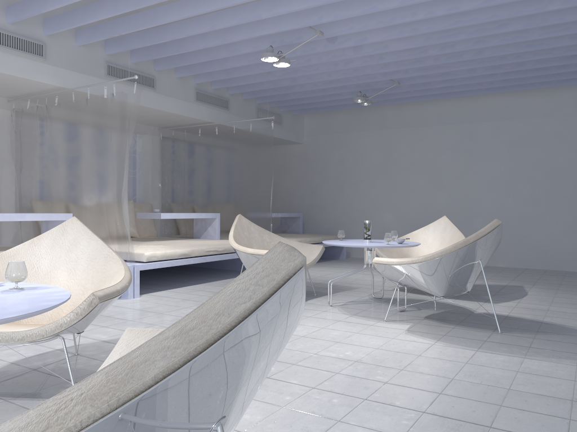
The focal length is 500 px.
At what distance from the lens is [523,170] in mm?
7139

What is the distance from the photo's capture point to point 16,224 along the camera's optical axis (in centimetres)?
558

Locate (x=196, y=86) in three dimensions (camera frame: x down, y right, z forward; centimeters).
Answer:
(-171, -121, 660)

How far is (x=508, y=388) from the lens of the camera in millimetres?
2275

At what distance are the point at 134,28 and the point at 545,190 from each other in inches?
225

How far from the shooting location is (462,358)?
2.74 metres

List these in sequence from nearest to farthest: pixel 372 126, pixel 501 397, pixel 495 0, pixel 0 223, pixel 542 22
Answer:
pixel 501 397, pixel 495 0, pixel 542 22, pixel 0 223, pixel 372 126

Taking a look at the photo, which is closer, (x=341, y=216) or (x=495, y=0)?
(x=495, y=0)

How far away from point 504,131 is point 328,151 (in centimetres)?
287

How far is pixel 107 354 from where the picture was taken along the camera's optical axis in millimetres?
2741

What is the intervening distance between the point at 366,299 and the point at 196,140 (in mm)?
3639

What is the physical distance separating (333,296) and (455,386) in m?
2.40

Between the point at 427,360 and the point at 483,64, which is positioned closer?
the point at 427,360

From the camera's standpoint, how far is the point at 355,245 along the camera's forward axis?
388cm

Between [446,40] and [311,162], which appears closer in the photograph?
[446,40]

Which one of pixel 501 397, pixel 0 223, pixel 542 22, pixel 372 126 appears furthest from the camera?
pixel 372 126

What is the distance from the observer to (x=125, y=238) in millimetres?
4542

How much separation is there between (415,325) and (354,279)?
234 centimetres

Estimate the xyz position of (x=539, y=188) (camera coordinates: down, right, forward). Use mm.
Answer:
(-393, 3533, 7032)

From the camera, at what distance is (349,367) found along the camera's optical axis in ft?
8.41

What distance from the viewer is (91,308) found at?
1.98 metres

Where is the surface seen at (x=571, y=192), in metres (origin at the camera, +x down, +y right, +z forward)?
(-0.32, 3.87, 6.83)

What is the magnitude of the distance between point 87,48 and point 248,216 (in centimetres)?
272
